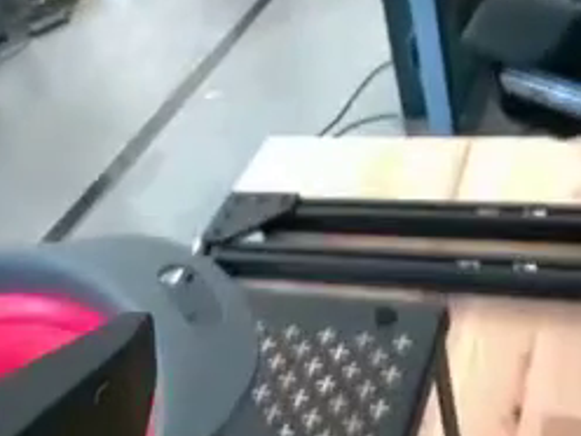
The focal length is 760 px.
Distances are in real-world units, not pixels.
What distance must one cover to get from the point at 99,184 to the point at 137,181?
5.30 inches

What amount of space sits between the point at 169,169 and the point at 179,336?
2.264 m

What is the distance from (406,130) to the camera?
2.225 metres

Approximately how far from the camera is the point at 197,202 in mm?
2242

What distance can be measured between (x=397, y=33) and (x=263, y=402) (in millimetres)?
1952

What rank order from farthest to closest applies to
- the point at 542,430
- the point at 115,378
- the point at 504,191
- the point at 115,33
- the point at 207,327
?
the point at 115,33, the point at 504,191, the point at 542,430, the point at 207,327, the point at 115,378

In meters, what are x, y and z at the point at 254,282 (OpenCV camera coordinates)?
(-0.026, 0.048, 0.560)

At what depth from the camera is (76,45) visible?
11.651 ft

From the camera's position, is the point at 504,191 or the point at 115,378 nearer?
the point at 115,378

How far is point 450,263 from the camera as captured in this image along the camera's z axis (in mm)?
505

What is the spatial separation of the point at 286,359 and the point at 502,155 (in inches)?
14.43

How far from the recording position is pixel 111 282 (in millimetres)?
236

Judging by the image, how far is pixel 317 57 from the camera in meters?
2.829

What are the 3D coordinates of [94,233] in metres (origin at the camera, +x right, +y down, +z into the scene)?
(-0.568, 0.046, 2.243)

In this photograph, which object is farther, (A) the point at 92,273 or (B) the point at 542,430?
(B) the point at 542,430

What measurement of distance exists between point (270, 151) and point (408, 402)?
454 millimetres

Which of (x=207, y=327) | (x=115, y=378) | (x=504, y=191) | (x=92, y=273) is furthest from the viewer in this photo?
(x=504, y=191)

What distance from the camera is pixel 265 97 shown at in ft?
8.788

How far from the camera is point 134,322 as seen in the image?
0.104 metres

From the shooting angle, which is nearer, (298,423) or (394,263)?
(298,423)

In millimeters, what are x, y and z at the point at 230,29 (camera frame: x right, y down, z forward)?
(-251, -801, 3263)

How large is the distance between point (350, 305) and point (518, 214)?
0.251 m

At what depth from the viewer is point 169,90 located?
114.43 inches
